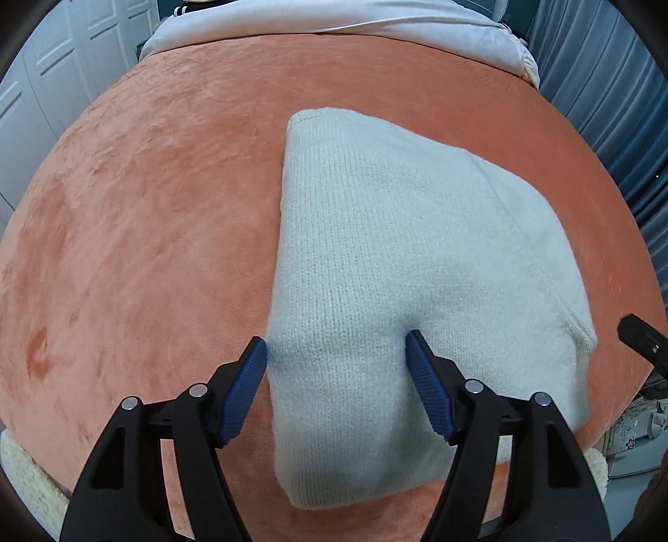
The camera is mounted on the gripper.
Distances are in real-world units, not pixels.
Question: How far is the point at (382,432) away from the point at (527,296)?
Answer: Going straight from the point at (382,432) to the point at (527,296) covers 12.6 centimetres.

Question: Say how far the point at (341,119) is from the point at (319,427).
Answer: The segment joining the point at (341,119) and the point at (319,427) has a length of 21.0 centimetres.

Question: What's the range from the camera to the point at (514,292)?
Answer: The range from the camera to the point at (514,292) is 13.3 centimetres.

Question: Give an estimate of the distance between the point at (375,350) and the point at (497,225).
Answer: The distance separating the point at (375,350) and the point at (497,225) is roughly 12.6 centimetres.

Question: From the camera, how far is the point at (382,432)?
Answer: The scene depth at the point at (382,432) is 9.7 centimetres.

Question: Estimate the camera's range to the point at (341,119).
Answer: The camera's distance to the point at (341,119) comes out to 18.3 centimetres.

